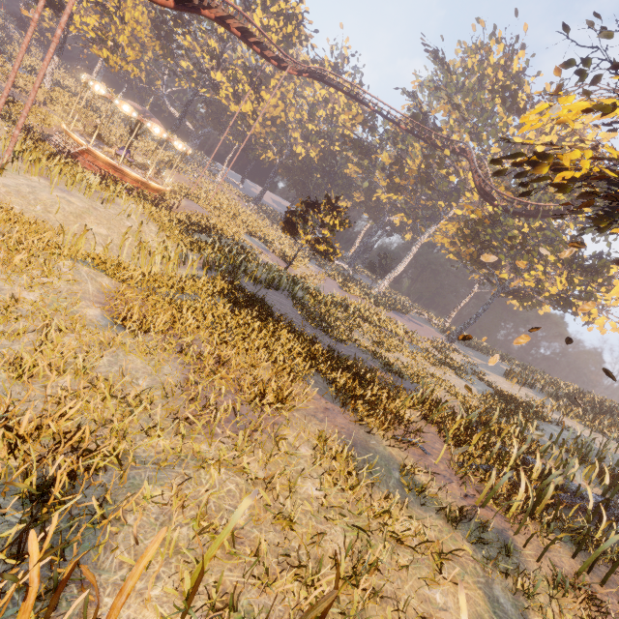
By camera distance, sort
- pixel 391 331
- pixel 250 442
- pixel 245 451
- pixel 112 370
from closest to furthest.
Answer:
pixel 245 451, pixel 250 442, pixel 112 370, pixel 391 331

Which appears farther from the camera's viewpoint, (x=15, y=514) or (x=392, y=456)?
(x=392, y=456)

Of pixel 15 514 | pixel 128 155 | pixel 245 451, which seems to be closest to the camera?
pixel 15 514

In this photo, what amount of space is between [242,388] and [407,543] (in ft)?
12.2

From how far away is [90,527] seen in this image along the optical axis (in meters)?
2.91

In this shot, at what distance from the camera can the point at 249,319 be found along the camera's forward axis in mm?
9672

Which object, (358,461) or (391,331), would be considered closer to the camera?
(358,461)

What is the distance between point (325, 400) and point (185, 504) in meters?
4.48

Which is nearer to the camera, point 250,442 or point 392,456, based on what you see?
point 250,442

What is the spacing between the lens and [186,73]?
5253 centimetres

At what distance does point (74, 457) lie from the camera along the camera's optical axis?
3.15 metres

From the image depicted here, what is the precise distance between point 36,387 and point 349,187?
212 ft

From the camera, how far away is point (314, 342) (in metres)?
10.3

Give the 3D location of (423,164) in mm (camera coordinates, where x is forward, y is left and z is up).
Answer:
(47469, -17430, 22177)

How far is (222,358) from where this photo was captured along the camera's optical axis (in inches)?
264

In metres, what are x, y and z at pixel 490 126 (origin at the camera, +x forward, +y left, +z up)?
(40.38, -23.66, 23.91)

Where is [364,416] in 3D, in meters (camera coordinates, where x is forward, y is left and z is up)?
(7.70, -1.36, -2.66)

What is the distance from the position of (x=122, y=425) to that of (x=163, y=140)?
193 ft

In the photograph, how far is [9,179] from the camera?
12.0 meters

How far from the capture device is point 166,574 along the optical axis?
282cm

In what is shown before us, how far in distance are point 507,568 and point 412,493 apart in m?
1.62

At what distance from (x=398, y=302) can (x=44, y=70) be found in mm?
42370

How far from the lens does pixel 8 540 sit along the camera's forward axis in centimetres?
241
